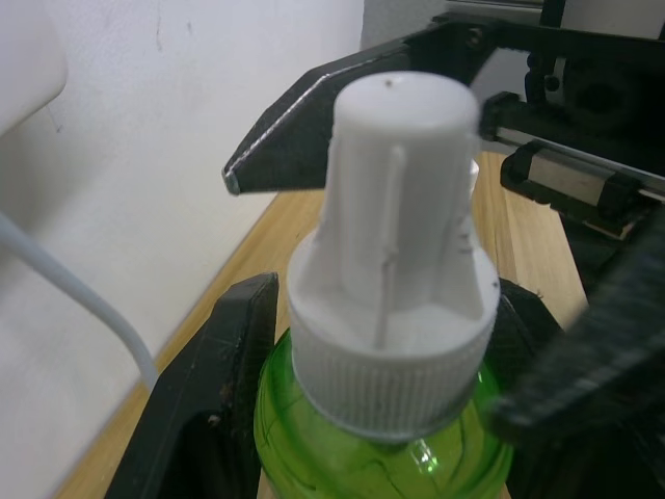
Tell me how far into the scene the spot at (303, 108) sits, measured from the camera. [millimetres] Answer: 77 millimetres.
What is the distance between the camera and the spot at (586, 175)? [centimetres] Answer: 10.7 centimetres.
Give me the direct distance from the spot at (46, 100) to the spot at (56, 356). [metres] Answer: 0.136 metres.
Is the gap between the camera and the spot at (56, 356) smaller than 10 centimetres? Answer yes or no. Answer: No.
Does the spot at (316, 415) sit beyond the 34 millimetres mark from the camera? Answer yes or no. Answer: Yes.
